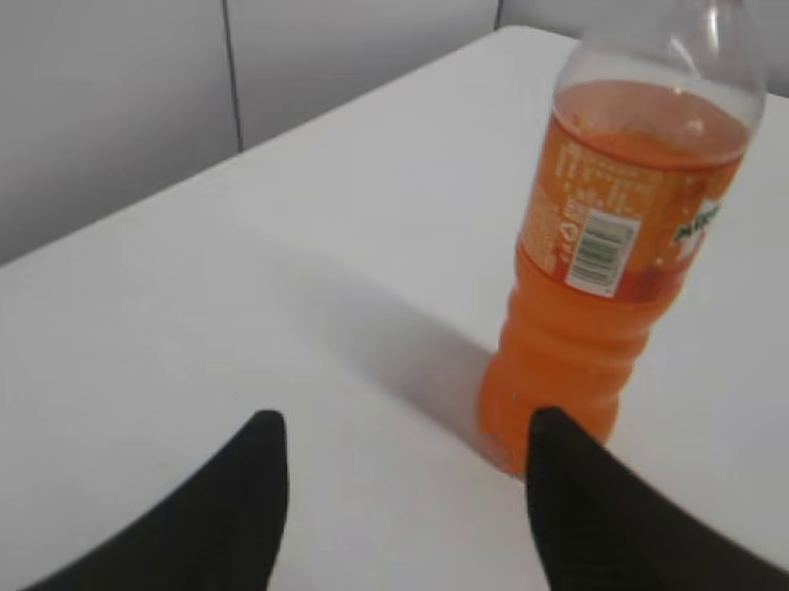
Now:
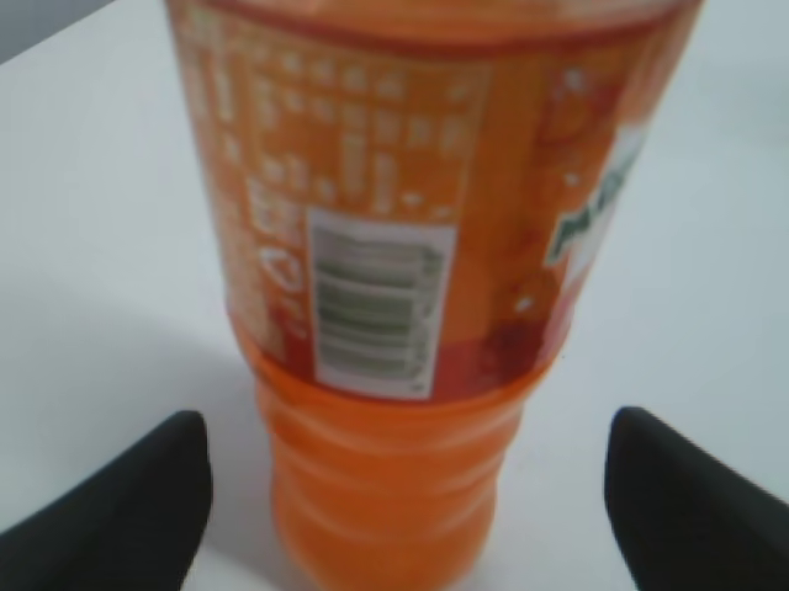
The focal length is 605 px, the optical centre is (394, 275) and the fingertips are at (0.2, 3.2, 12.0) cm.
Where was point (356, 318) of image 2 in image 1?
[593, 253]
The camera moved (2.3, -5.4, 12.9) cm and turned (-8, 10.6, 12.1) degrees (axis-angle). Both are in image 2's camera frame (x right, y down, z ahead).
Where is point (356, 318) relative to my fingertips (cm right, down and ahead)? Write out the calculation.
Same point in image 1: (593, 253)
Lens distortion: small
With the camera's turn undone = (593, 253) rotated by (8, -10.6, -12.1) degrees = (460, 141)
Disparity in y = 141 − 318 = -177 px
Pixels from centre = 141 − 275 = -134 px
Depth = (focal length × move down − pixels from centre × move ahead) / disparity = (605 × (-5.4) − (-134) × 12.9) / (-177) = (-3267 − (-1728.6)) / (-177) = -1538.4 / (-177) = 8.7 cm
Right of the camera = (x − centre x) × depth / focal length = (356 − 394) × 8.7 / 605 = -0.5 cm
Down from the camera = (y − centre y) × depth / focal length = (318 − 275) × 8.7 / 605 = 0.6 cm
From the fingertips = (right, down, depth) − fingertips = (-0.5, 0.6, 8.7) − (0.2, 3.2, 12.0) = (-0.7, -2.6, -3.3) cm
Between the fingers? no
